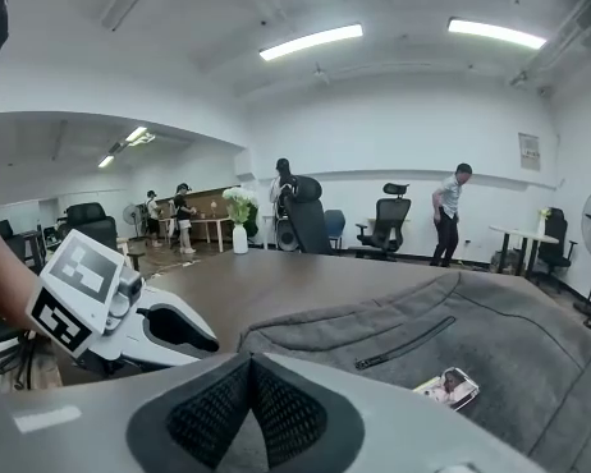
Along the camera's viewing axis, the point at <219, 233> is 3.8 m out.
In this photo, of the point at <431, 240> and the point at <404, 363>, the more distant one is the point at <431, 240>.
The real-world distance between the point at <241, 128> and the point at <404, 363> is approximately 4.0 m.
Measured from the camera, the point at <267, 141> is 3.6 m away.
